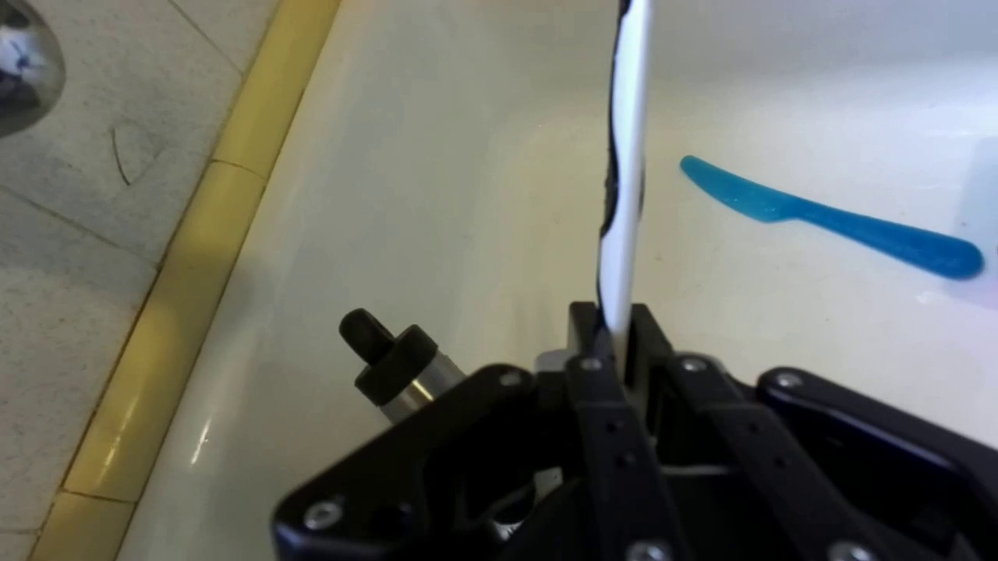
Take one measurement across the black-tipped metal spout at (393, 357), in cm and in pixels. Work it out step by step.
Real span ≈ 3.5 cm
Opposite edges: (358, 389), (423, 330)
Span in the image = √((423 − 358)² + (389 − 330)²) = 88 px
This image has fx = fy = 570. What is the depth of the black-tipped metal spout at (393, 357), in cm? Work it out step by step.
Depth = focal length × real span / span in the image = 570 × 3.5 / 88 = 22.7 cm
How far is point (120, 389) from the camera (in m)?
0.23
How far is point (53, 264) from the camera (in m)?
0.21
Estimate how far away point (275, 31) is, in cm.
30.4
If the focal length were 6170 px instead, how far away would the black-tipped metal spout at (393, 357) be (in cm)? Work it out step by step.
Depth = focal length × real span / span in the image = 6170 × 3.5 / 88 = 245.4 cm
